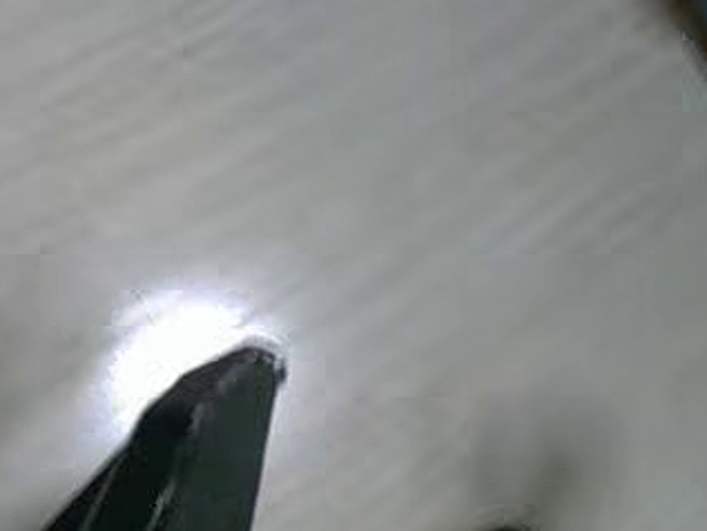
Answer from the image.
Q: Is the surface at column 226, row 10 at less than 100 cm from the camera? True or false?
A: true
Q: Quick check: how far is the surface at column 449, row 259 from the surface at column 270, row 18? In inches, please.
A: 9.1
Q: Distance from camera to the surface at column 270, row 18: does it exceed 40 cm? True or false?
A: true
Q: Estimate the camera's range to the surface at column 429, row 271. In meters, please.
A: 0.713
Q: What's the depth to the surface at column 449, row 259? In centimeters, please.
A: 72.0
